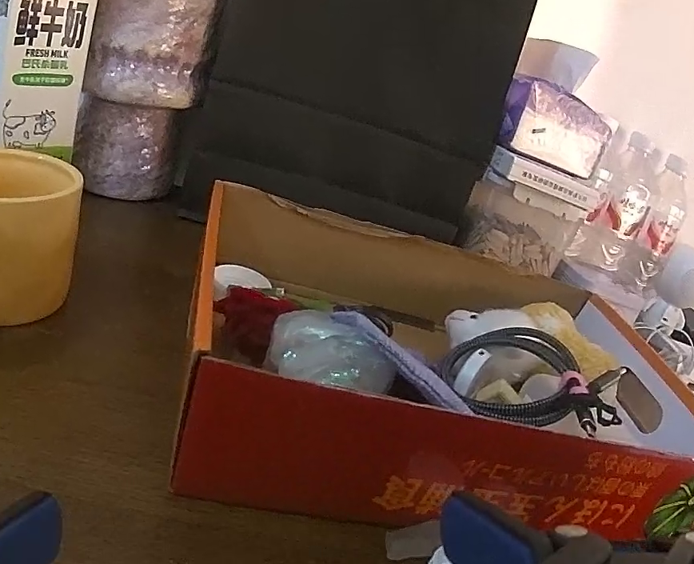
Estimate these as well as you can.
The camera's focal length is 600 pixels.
The distance separating the milk carton located at (34,44) and the spot at pixel (82,513) is roughly 0.37 meters.
The z-distance from the camera to the milk carton located at (34,44) is 0.40 meters.
Depth-wise, of the spot at pixel (162,78) and the box located at (417,465), the nearer is the box located at (417,465).
Taking depth into account, the black paper bag located at (360,49) and the box located at (417,465) are 0.38 meters apart.
The estimated distance from the spot at pixel (684,130) to the spot at pixel (602,532) is 0.60 meters.
Taking the spot at pixel (602,532) as the reference, the black paper bag located at (360,49) is farther away by 0.21 meters.
